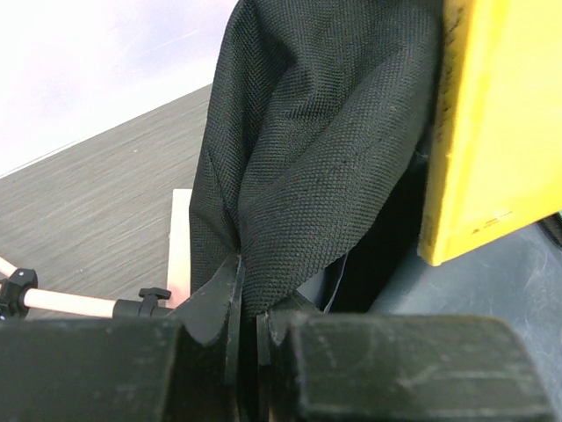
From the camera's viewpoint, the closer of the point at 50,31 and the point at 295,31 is the point at 295,31.
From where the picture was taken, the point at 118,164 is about 59 cm away.
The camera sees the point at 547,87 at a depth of 13 cm.
